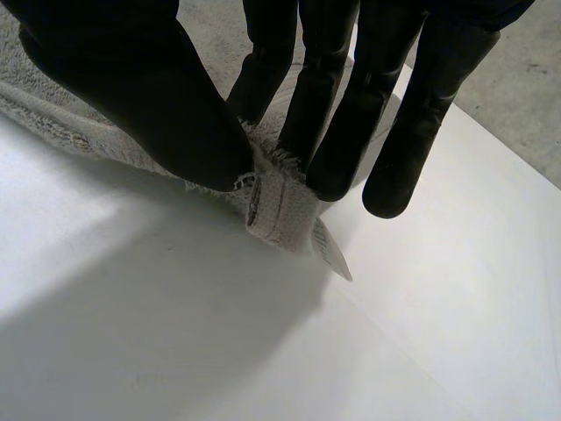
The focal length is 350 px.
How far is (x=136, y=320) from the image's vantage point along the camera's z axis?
0.408 ft

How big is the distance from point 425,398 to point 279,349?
0.08 metres

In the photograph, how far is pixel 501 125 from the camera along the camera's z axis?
57.5 cm

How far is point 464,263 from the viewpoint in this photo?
0.834 ft

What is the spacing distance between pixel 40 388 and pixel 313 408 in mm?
96

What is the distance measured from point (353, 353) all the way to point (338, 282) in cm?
3.5

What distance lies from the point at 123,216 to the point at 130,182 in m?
0.02

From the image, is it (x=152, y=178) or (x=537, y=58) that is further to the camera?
(x=537, y=58)

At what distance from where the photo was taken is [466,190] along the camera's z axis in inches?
13.70

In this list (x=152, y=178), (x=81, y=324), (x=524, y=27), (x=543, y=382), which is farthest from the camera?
(x=524, y=27)

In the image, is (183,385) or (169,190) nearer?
(183,385)

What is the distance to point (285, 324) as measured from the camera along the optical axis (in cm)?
15.2

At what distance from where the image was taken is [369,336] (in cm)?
17.2

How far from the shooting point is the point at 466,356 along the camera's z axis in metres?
0.20

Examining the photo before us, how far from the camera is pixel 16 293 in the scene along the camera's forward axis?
0.11 metres

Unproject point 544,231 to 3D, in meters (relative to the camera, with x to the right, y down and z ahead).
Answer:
(0.306, 0.027, 0.391)

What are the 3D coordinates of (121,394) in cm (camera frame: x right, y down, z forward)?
(-5.0, 6.0, 11.0)

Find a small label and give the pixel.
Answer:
(331, 250)
